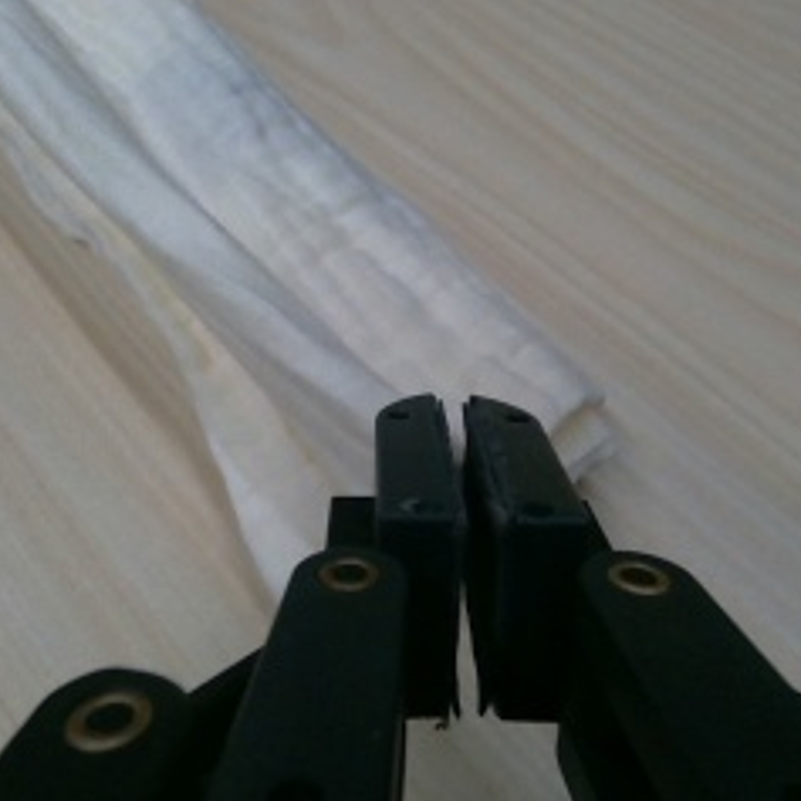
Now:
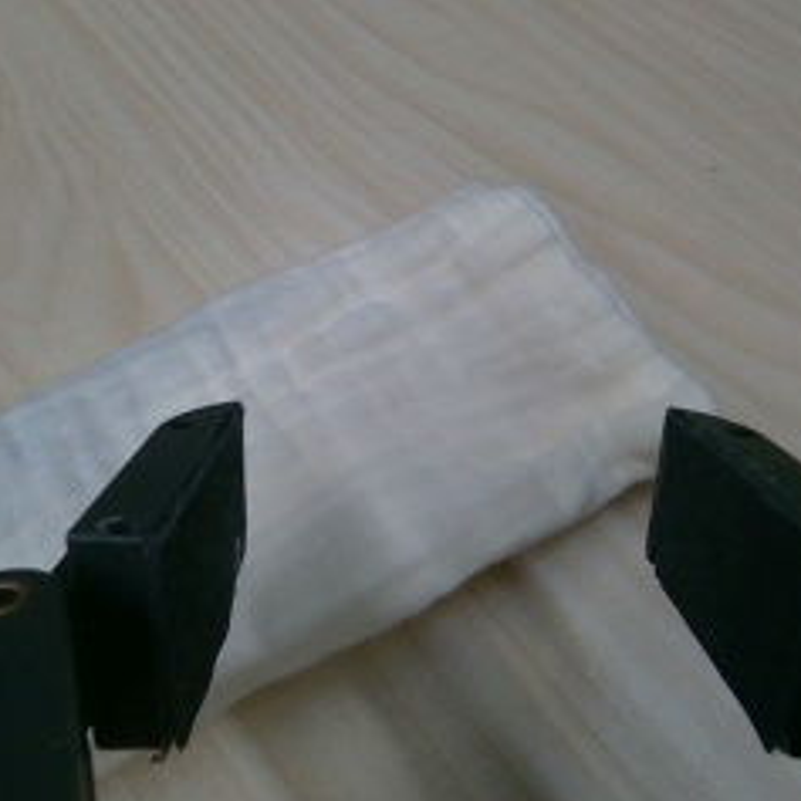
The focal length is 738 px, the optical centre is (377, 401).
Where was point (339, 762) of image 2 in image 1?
[462, 152]
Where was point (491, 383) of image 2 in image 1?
out of view
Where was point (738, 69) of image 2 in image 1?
out of view
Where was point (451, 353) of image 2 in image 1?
out of view
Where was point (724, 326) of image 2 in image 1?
out of view
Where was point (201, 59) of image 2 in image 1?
out of view
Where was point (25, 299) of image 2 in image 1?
out of view
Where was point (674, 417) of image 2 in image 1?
on the gripper
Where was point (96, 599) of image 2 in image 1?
on the gripper
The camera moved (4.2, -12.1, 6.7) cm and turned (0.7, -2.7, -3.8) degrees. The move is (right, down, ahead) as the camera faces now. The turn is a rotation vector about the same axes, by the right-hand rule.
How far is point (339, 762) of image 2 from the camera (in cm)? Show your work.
Match in image 1: (462, 152)
Lens distortion: small
Corrected for the turn = (462, 152) rotated by (-0.7, 2.7, 3.8) degrees = (513, 168)
Parallax in y = 168 − 762 = -594 px
Pixels from centre = 168 − 401 = -233 px
Depth = (focal length × move down − pixels from centre × move ahead) ÷ parallax = (738 × (-12.1) − (-233) × 6.7) ÷ (-594) = (-8929.8 − (-1561.1)) ÷ (-594) = -7368.7 ÷ (-594) = 12.4 cm
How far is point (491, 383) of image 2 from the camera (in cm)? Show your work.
Match in image 1: out of view, so can't triangulate
Estimated depth ≈ 15.6 cm
